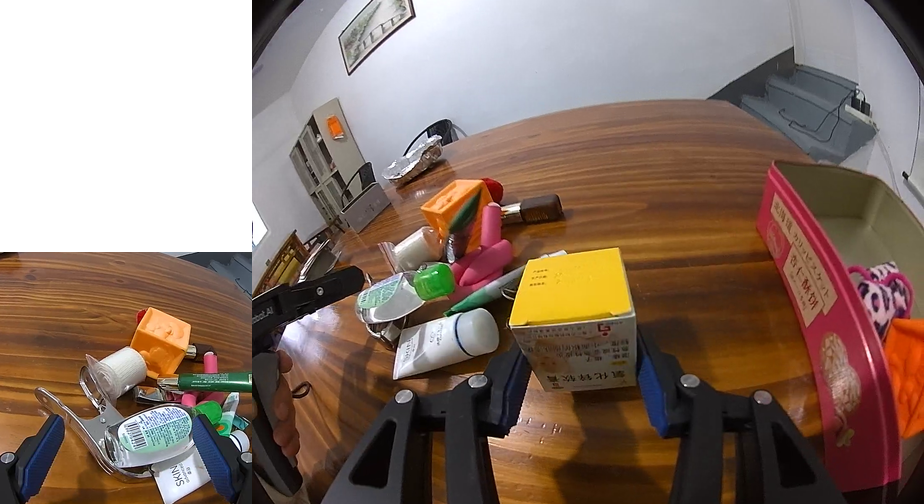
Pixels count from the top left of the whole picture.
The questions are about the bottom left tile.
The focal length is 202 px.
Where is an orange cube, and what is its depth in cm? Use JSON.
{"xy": [162, 337], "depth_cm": 19.5}
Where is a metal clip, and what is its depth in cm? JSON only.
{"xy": [72, 417], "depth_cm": 14.5}
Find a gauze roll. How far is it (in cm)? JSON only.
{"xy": [122, 370], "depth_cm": 17.7}
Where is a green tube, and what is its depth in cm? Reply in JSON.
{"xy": [223, 382], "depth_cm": 17.2}
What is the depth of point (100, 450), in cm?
13.2
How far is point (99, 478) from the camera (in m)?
0.140
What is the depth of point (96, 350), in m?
0.232
